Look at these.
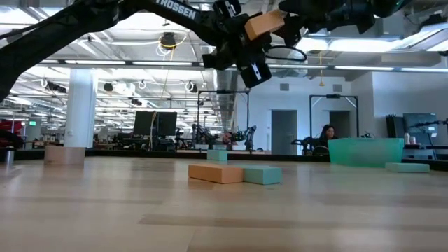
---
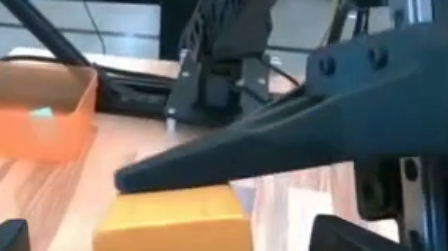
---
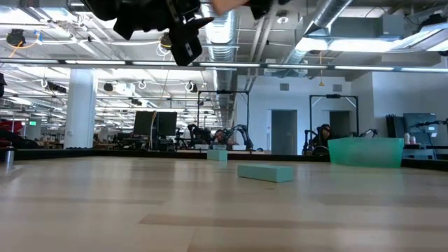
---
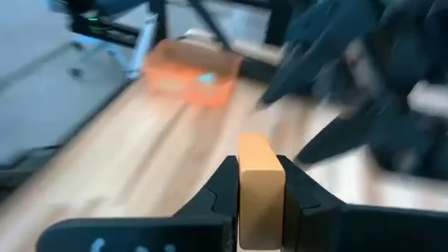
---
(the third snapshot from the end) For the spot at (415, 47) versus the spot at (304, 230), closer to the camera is the spot at (415, 47).
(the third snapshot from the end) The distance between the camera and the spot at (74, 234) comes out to 475 millimetres.
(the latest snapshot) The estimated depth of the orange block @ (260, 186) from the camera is 79 millimetres.
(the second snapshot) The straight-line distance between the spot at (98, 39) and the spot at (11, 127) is 2428 millimetres.
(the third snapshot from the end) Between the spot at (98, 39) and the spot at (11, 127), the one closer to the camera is the spot at (11, 127).
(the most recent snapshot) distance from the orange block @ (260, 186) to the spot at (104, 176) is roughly 365 millimetres
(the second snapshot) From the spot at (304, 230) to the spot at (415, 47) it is 412 millimetres.
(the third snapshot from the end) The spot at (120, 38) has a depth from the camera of 2912 millimetres.
